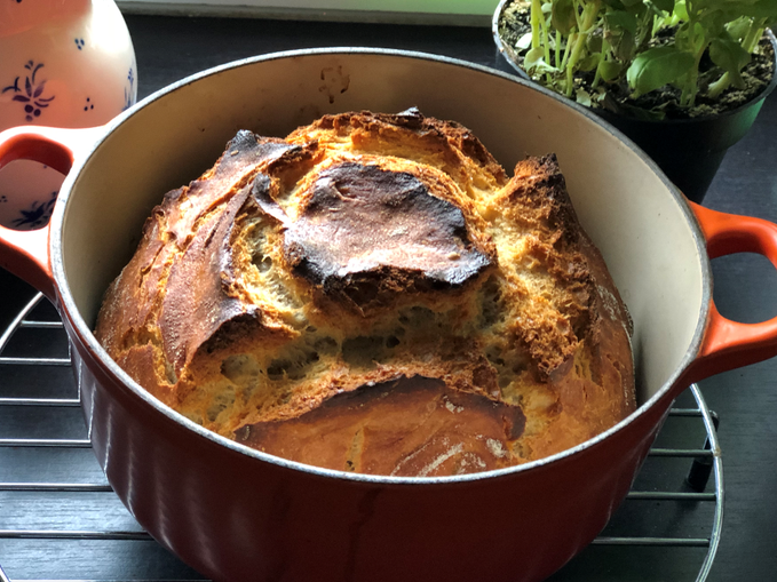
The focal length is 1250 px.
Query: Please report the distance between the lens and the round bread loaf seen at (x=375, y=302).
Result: 18.0 in
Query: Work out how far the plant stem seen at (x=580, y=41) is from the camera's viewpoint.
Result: 23.1 in
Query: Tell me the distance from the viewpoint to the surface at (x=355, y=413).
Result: 17.2 in
